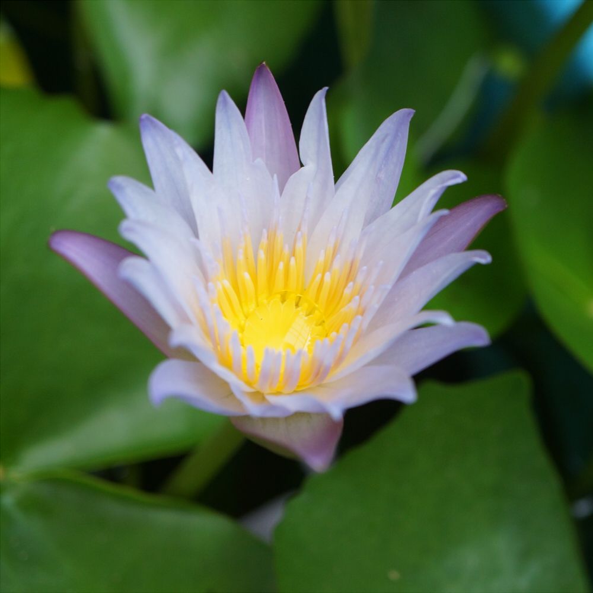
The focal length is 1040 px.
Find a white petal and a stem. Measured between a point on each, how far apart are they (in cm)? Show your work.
White petal: pixel (365, 185), depth ≈ 22.7 cm
Stem: pixel (203, 462), depth ≈ 30.4 cm
Difference in the image plane ≈ 8.4 cm
Depth difference = 30.4 − 22.7 = 7.7 cm
Straight-line distance = √(difference in the image plane² + depth difference²) = √(8.4² + 7.7²) = 11.4 cm
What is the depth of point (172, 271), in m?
0.211
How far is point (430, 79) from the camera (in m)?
0.430
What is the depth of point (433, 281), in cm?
21.1
